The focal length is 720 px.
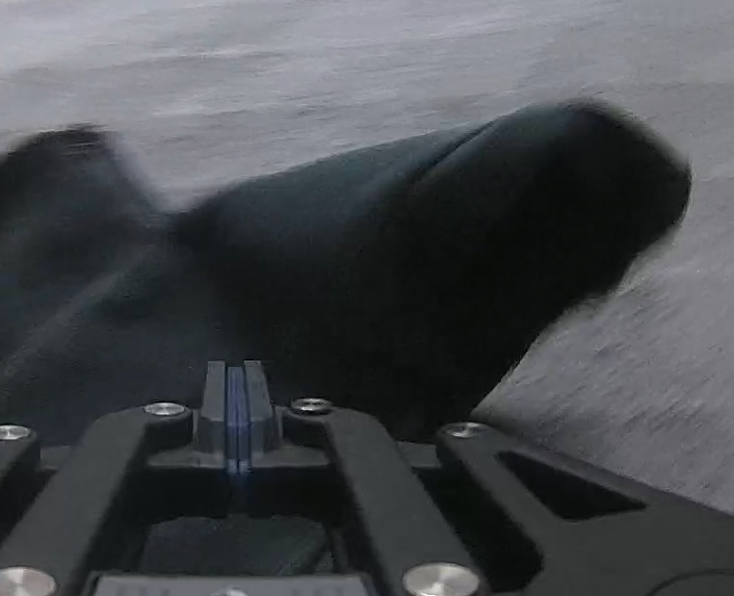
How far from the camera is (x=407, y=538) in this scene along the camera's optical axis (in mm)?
70

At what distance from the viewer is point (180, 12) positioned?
1.459 ft

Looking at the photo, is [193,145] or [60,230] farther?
[193,145]

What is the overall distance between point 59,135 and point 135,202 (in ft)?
0.177

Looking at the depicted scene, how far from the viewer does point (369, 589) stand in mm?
63

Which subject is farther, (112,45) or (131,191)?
(112,45)

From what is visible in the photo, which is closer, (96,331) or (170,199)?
(96,331)

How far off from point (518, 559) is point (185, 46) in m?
0.410

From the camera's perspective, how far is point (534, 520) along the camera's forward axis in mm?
74

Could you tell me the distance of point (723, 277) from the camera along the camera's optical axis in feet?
0.879

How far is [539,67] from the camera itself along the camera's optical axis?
0.356 m

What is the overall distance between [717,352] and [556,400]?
0.220 feet

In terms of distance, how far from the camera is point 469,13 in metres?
0.393

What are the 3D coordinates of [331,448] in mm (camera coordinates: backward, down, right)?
(-96, 20, -4)

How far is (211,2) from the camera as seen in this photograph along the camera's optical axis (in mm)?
446

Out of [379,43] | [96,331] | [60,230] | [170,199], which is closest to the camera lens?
[96,331]

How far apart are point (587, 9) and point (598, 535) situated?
379 millimetres

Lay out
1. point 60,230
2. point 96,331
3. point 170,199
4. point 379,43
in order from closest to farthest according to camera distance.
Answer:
point 96,331 < point 60,230 < point 170,199 < point 379,43

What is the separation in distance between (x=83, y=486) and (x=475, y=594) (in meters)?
0.044

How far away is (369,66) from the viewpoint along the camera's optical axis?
0.377 meters

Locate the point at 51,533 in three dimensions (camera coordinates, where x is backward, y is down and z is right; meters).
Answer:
(-0.064, 0.025, -0.030)

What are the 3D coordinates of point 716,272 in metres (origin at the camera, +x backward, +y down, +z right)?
(-0.270, -0.006, 0.145)

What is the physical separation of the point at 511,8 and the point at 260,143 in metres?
0.173
